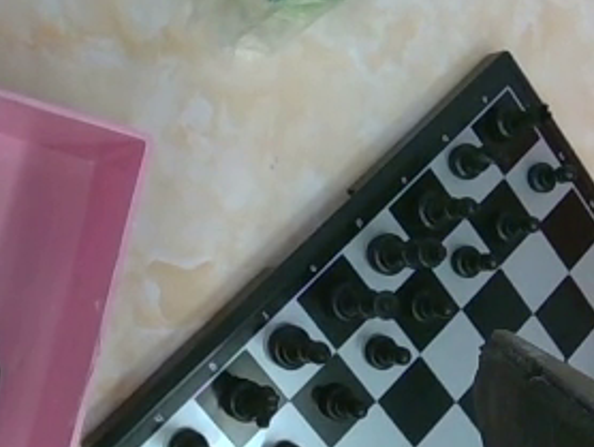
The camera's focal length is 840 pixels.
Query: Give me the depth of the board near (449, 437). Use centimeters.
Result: roughly 40.4 centimeters
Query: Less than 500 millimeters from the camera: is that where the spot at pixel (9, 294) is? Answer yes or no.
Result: yes
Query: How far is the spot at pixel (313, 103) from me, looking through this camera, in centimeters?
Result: roughly 39.9 centimeters
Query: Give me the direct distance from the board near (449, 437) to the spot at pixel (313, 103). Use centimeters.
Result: roughly 17.2 centimeters
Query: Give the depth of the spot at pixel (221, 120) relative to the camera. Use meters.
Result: roughly 0.377 meters
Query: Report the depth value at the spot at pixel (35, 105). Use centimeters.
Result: roughly 27.4 centimeters
